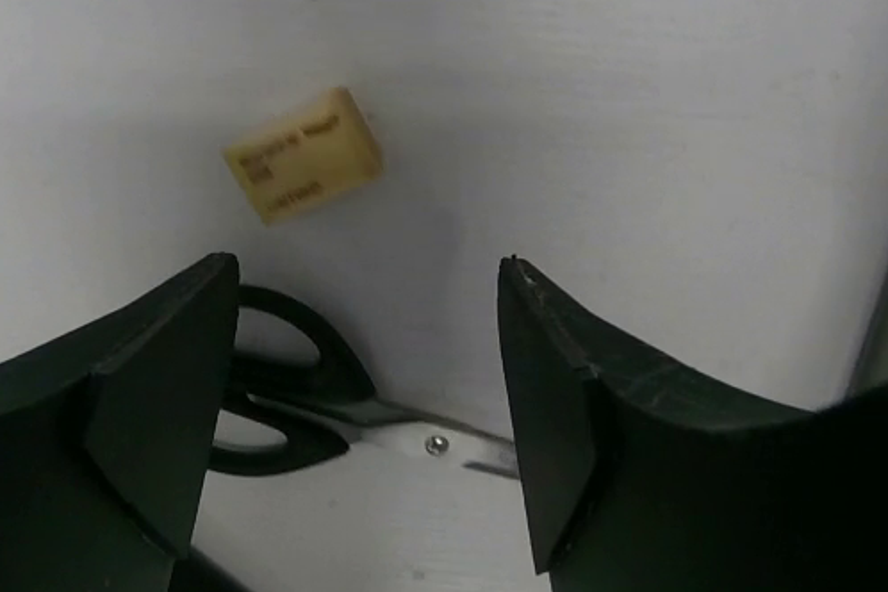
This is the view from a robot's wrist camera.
the black-handled scissors at pixel 325,409 sideways correction: 13 millimeters to the left
lateral gap to the beige eraser block at pixel 318,152: 12 millimeters to the left
the beige eraser block at pixel 318,152 distance along gripper axis: 31 millimeters
